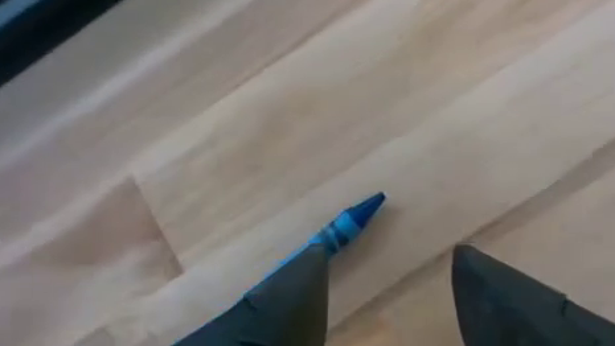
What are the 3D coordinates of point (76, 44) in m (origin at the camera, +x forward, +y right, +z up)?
(0.165, -0.083, 0.046)

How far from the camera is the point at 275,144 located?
142 mm

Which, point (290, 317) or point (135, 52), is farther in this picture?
point (135, 52)

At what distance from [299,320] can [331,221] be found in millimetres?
66

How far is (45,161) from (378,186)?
120mm

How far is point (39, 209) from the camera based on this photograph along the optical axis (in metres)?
0.16

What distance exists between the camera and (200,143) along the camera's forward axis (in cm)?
14.9

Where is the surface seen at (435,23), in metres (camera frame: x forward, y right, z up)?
(0.133, 0.040, 0.047)

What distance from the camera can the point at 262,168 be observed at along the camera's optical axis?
143 millimetres

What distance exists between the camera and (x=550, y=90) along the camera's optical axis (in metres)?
0.12

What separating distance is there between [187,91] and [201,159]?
2.4 cm

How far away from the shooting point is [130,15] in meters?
0.16

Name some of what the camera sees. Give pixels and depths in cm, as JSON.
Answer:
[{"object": "blue crayon", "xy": [347, 226], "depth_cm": 12.8}]

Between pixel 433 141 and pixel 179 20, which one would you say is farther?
pixel 179 20

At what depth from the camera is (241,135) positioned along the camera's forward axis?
14.6cm

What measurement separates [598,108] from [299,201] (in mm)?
95

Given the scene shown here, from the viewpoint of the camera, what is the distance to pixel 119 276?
0.498 ft
